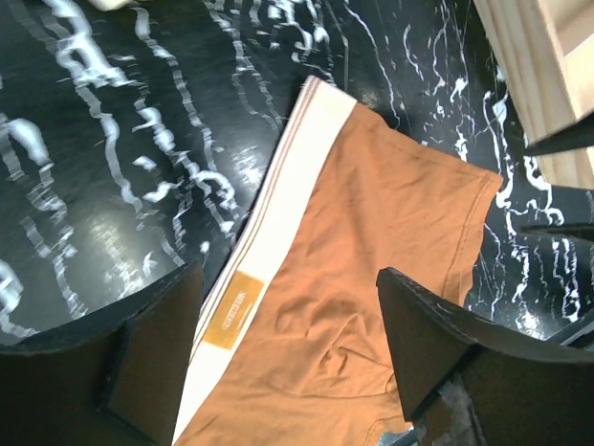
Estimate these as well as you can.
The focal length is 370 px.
- depth from camera for the point at (x=345, y=250)
- Estimated at 11.4 inches.
- How far away does the point at (x=581, y=257) sit from the point where this was shot?
- Around 15.3 inches.
- Tell me how far into the scene the point at (x=278, y=340) sits, measured from the camera.
- The depth is 11.4 inches.
